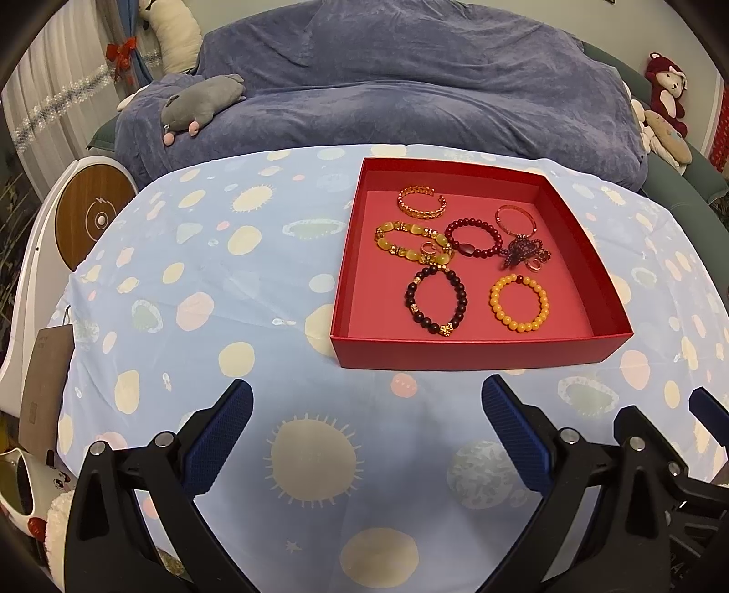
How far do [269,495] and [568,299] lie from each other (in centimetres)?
31.2

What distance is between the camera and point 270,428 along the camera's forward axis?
7.10 inches

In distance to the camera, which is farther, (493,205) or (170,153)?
(170,153)

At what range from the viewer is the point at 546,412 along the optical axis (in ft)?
0.56

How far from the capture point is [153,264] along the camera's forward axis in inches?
11.65

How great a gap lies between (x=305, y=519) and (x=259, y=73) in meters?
1.57

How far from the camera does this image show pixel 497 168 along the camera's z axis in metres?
0.29

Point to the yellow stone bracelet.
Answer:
[412,241]

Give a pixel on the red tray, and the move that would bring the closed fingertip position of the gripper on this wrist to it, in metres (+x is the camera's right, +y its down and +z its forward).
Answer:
(474, 353), offset (0.071, 0.002, 0.040)

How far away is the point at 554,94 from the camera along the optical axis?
758mm

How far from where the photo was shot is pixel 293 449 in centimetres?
17.1

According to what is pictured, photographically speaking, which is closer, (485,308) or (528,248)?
(485,308)

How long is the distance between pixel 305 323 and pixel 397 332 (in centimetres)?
7.7

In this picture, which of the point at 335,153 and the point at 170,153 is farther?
the point at 170,153

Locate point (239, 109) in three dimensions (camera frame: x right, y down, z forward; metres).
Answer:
(-0.494, -0.735, 0.841)

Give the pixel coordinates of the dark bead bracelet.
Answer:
(434,301)

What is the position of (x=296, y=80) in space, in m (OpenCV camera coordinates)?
(-0.318, -0.996, 0.985)

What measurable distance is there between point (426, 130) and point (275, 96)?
694mm

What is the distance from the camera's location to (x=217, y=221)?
0.33 meters

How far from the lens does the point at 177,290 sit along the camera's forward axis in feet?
0.86
